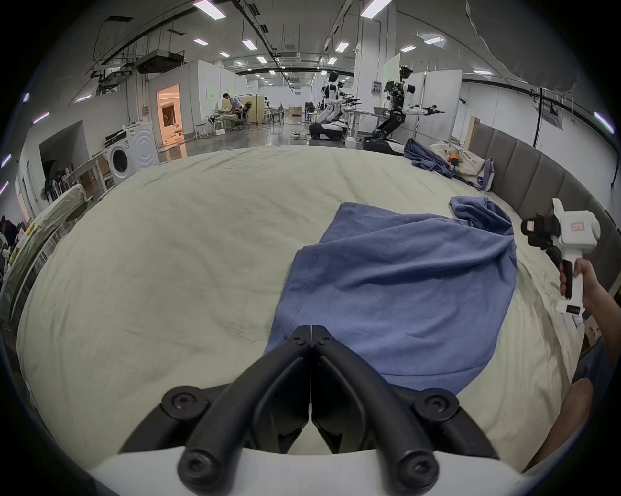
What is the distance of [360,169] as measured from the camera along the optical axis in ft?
1.756

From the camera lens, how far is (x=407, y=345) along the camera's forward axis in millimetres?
143

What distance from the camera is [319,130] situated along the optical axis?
3290mm

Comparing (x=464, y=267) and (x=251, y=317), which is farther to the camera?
(x=464, y=267)

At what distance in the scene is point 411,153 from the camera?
76.3cm

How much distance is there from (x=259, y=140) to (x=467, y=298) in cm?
441.1

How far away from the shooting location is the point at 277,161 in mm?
556

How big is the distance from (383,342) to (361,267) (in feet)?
0.296

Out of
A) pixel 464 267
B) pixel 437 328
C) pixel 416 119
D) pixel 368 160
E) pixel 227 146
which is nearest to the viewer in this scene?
pixel 437 328

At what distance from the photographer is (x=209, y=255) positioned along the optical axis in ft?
0.761

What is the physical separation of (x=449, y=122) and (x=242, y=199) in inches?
117.12

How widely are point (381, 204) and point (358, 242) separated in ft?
0.617

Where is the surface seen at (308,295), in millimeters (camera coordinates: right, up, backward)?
(-2, -49, -188)

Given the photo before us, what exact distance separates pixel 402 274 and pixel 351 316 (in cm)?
8.5

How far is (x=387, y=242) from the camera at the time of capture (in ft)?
0.734

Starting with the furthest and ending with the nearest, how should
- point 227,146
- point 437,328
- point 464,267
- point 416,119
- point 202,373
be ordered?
1. point 227,146
2. point 416,119
3. point 464,267
4. point 437,328
5. point 202,373

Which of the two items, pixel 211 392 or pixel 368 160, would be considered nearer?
pixel 211 392

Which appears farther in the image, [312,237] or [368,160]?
[368,160]

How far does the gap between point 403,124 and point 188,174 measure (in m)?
3.973

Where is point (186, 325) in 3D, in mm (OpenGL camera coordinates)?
(-131, -81, -154)

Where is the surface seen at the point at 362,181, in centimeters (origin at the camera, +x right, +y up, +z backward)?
(13.6, 17.9, -45.5)

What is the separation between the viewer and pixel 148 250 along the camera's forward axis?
23.1cm

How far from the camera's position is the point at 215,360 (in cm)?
13.4
